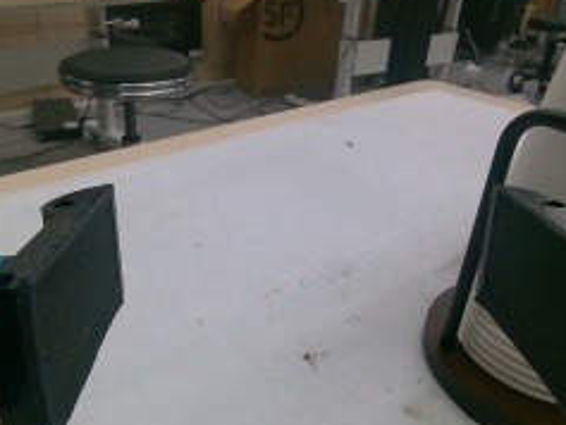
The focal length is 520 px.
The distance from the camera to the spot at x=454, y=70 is 3360 millimeters.
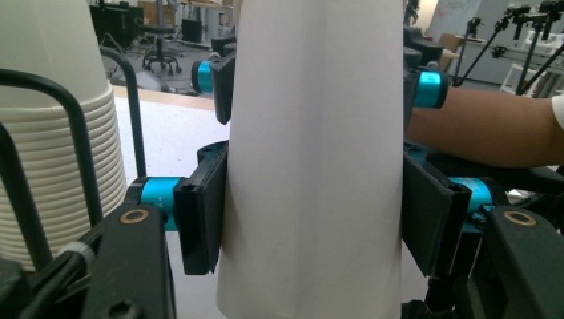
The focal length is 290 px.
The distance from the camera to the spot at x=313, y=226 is 76 millimeters.
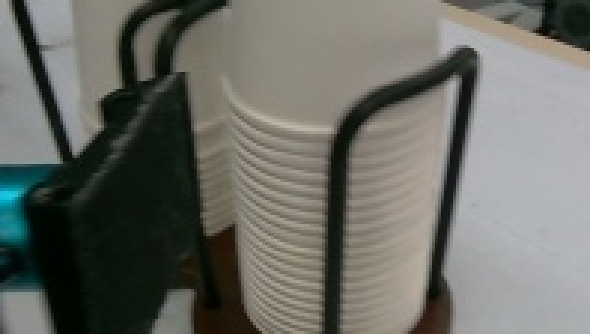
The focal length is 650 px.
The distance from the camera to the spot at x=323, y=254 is 216 millimeters.
